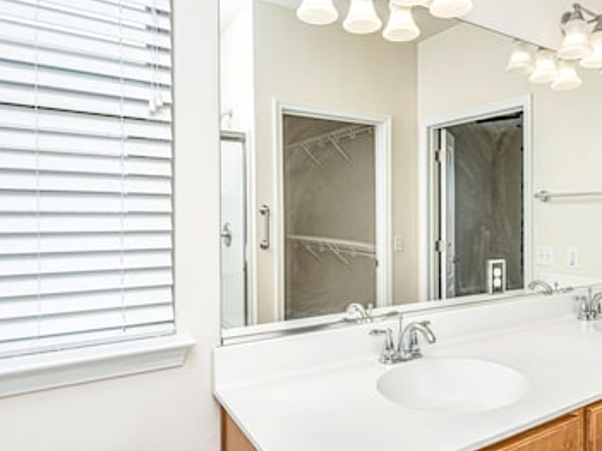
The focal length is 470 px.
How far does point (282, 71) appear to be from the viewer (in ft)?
4.54

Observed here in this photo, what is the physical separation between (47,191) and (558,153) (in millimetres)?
1919

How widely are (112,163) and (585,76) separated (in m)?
2.05

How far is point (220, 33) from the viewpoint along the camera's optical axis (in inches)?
49.3

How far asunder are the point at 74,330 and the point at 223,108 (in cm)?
64

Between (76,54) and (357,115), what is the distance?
793mm

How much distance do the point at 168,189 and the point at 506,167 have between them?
4.44 ft

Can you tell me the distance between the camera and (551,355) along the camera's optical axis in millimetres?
1403

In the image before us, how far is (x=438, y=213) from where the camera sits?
1.66 meters

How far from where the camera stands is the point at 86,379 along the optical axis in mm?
1086

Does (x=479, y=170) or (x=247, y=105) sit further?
(x=479, y=170)

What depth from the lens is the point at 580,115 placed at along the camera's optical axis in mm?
2034

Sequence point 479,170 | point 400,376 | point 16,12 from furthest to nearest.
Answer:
point 479,170
point 400,376
point 16,12

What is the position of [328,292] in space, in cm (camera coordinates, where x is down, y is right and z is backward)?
(21, 9, -143)

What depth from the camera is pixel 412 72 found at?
1.59 m

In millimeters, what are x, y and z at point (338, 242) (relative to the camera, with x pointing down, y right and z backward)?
(55, 125, -1472)

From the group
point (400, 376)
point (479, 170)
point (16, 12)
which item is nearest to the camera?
point (16, 12)

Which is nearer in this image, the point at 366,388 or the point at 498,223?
the point at 366,388

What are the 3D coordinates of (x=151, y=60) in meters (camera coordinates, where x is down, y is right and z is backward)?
(-0.40, -0.35, -1.18)

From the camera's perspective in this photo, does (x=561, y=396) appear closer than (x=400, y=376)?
Yes

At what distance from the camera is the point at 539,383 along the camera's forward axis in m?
1.18

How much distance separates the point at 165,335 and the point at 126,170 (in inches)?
16.1

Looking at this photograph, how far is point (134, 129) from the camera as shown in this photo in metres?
1.16
